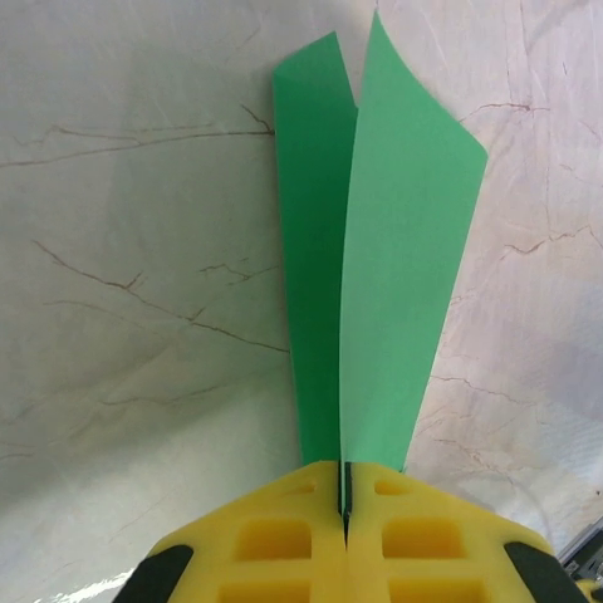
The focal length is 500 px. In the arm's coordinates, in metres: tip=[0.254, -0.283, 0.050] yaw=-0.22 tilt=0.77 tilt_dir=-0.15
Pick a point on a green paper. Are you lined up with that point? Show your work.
Green paper: at (314, 106)
Where the gripper would land if lowered straight down: (247, 416)
Offset right in the picture ≈ 0.020 m
Offset up in the picture ≈ 0.066 m
Picture right, in the arm's axes = (cos(yaw), sin(yaw)) = (cos(-0.22), sin(-0.22)) = (0.976, -0.218)
Picture up, in the arm's axes = (-sin(yaw), cos(yaw)) = (0.218, 0.976)
Move = offset right · picture right + offset up · picture up = 0.020 · (0.976, -0.218) + 0.066 · (0.218, 0.976) = (0.034, 0.060) m
Target = tip + move = (0.254, -0.283) + (0.034, 0.060) = (0.288, -0.223) m
Distance to move = √(0.034² + 0.060²) = 0.069 m
Lined up (within 0.02 m)? 0.069 ≥ 0.02, so no
